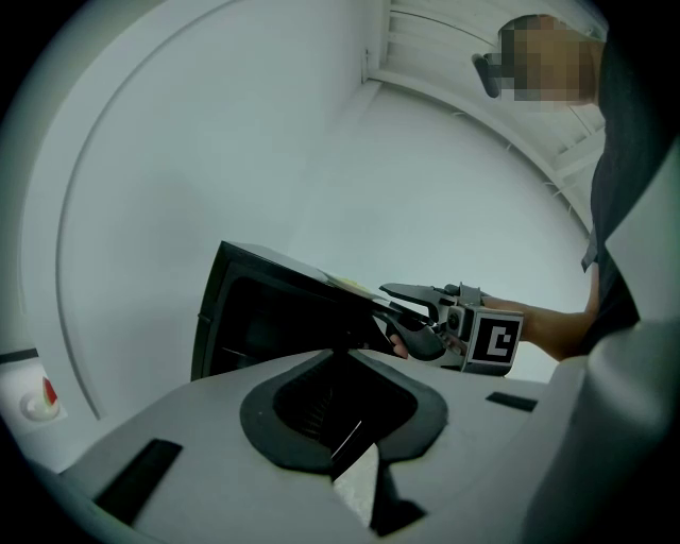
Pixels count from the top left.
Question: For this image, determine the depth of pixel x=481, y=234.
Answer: 34.2 in.

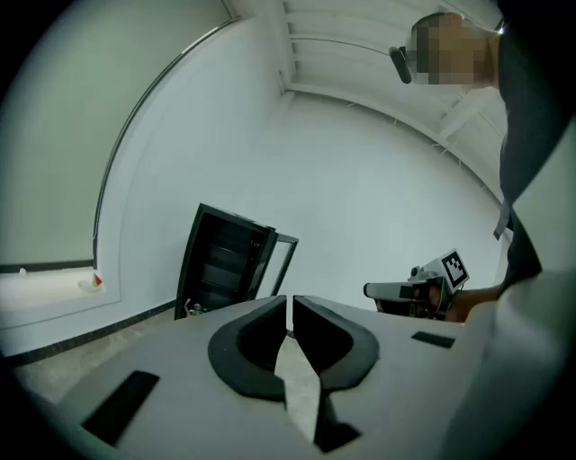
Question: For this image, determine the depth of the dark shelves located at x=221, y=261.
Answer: 31.8 in.

